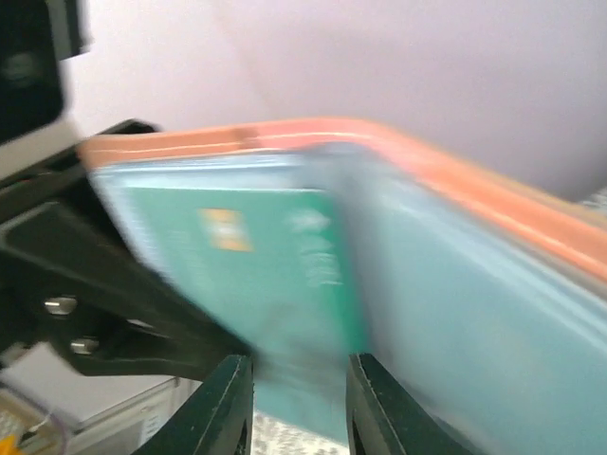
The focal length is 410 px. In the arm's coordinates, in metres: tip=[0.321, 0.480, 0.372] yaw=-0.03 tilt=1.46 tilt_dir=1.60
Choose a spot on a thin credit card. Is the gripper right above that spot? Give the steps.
Thin credit card: pixel (248, 242)
Going straight down, the gripper lands at: (312, 385)
Error right in the picture ≈ 0.004 m
Error up in the picture ≈ 0.008 m
Picture right, in the arm's axes = (cos(yaw), sin(yaw)) = (cos(-0.03), sin(-0.03)) = (1.000, -0.030)
Picture up, in the arm's axes = (-sin(yaw), cos(yaw)) = (0.030, 1.000)
Move = error right × picture right + error up × picture up = 0.004 × (1.000, -0.030) + 0.008 × (0.030, 1.000) = (0.004, 0.008) m
New position = tip + move = (0.321, 0.480) + (0.004, 0.008) = (0.325, 0.488) m
Distance to move = √(0.004² + 0.008²) = 0.009 m
Lined up (within 0.02 m)? 0.009 < 0.02, so yes
